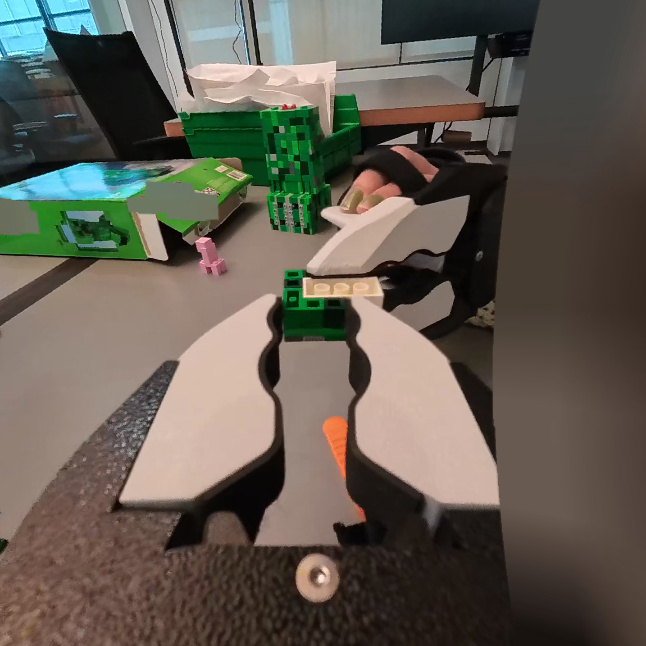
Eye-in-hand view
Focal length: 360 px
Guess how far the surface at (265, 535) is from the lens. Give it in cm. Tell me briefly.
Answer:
The depth is 17.9cm.
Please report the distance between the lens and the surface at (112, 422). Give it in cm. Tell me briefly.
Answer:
About 7.6cm.
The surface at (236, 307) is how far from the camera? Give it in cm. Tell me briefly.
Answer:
Looks like 35.5cm.
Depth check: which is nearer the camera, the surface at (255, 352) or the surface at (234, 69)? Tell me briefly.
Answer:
The surface at (255, 352) is the nearer one.
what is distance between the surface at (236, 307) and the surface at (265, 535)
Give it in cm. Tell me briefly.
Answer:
About 22.1cm.
